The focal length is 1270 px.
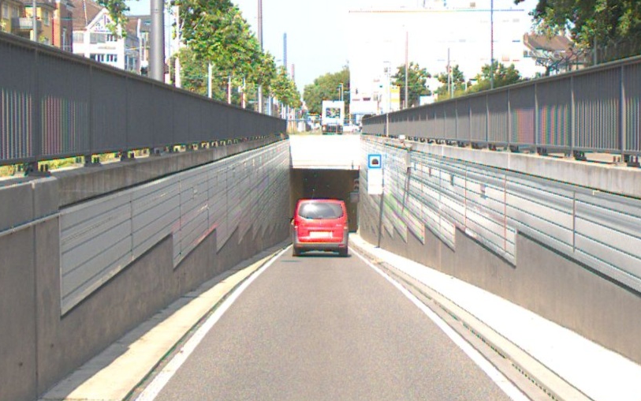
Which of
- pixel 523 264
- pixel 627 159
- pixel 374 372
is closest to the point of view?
pixel 374 372

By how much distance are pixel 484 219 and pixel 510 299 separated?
291cm

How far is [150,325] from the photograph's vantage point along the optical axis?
14584 millimetres

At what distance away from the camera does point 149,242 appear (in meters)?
15.2

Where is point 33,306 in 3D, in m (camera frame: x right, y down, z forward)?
(-2.00, 0.70, 8.93)

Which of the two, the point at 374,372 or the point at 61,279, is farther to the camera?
the point at 374,372

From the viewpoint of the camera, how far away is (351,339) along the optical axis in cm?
1371

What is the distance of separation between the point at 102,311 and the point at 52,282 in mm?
2295

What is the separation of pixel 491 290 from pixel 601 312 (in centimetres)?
787

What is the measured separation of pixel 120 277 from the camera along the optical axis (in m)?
13.0

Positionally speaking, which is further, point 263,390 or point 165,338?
point 165,338

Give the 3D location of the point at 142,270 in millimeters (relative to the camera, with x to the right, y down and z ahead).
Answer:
(-2023, 753, 14533)

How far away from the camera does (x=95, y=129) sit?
12.8 meters

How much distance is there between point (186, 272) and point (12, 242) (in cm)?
1143

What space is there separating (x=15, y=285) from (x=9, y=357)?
18.1 inches

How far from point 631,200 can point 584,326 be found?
2.23 meters

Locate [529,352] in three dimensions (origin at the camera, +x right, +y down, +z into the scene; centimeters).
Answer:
(205, 142, 1249)

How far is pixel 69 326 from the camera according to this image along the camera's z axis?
10.2 metres

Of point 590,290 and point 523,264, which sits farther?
point 523,264

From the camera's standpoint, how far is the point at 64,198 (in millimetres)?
10314

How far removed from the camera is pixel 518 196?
1791cm

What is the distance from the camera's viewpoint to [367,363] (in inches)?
466

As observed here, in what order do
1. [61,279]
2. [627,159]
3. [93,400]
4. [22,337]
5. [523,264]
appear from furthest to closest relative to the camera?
[523,264] > [627,159] > [61,279] > [93,400] > [22,337]
